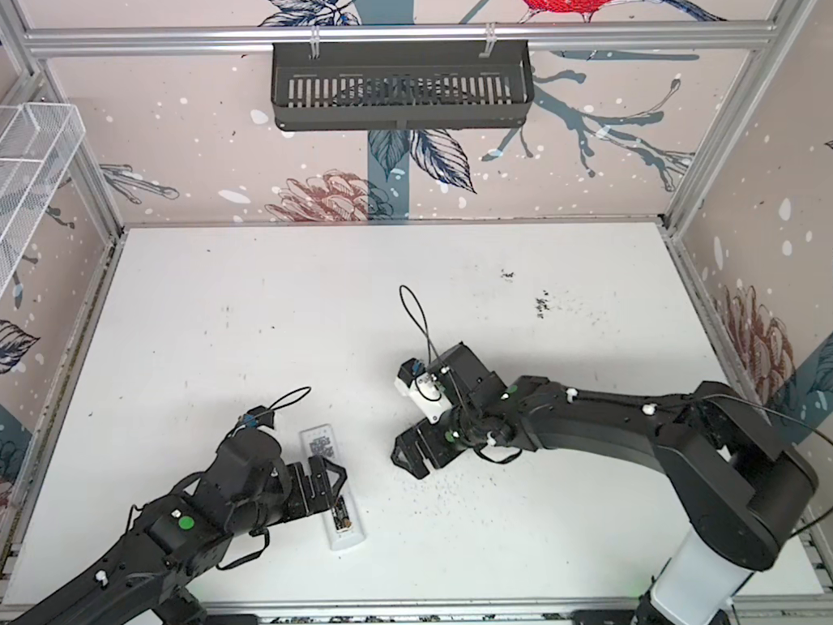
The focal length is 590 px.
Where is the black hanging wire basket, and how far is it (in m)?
(313, 84), 0.979 m
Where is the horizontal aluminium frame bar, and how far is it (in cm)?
(711, 38), 95.9 cm
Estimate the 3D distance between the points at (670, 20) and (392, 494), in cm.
87.3
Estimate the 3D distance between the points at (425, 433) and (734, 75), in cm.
82.3
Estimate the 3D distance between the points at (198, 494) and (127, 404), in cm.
41.2
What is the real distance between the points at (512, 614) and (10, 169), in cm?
96.8
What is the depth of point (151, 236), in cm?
127.2
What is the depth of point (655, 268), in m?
1.169
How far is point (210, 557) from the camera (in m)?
0.607
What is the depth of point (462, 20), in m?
0.978
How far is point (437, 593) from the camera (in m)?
0.796
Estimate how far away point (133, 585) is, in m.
0.534
